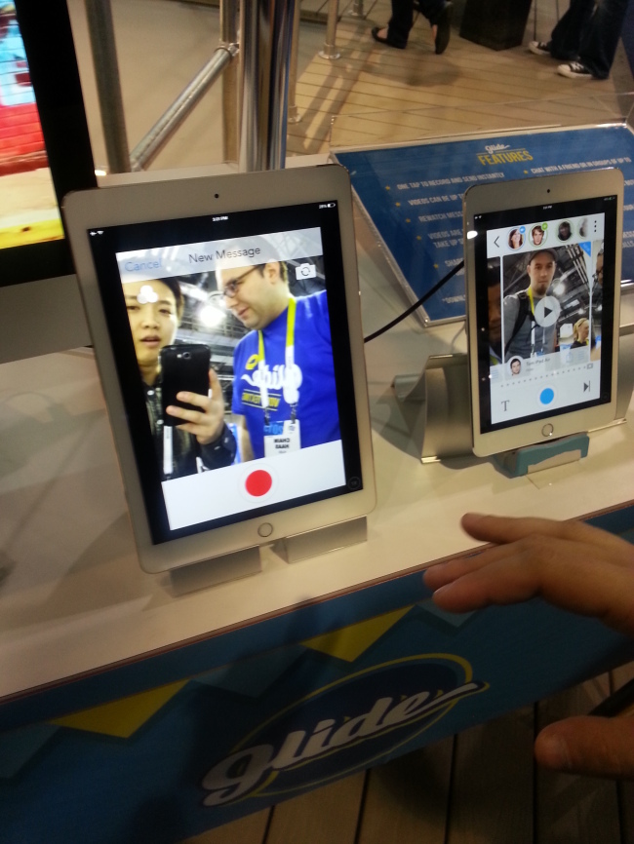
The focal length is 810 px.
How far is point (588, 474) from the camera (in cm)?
65.9
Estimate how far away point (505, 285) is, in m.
0.604
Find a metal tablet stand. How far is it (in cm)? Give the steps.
Position in the image: (255, 560)
Opposite edges: (171, 584), (366, 525)
Apparent size = √((366 - 171)² + (584 - 525)²) = 204 px
Actual size ≈ 14.3 cm
Depth = focal length × actual size / apparent size = 810 × 14.3 / 204 = 56.8 cm
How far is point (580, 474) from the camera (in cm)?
65.9
